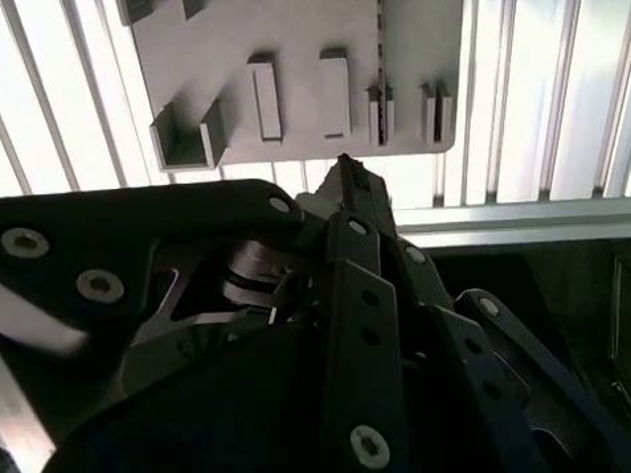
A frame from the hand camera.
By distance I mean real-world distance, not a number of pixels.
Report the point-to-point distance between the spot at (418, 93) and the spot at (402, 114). The distance is about 1.7 centimeters.
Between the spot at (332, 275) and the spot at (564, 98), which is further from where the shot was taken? That's the spot at (564, 98).
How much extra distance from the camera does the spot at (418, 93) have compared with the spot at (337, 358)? Roughly 26.9 centimeters.
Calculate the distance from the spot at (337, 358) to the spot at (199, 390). Approximately 2.0 centimeters.
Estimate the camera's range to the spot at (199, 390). Roughly 7.0 centimeters from the viewpoint.
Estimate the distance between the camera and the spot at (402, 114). The spot at (402, 114) sits about 35.4 centimeters away.
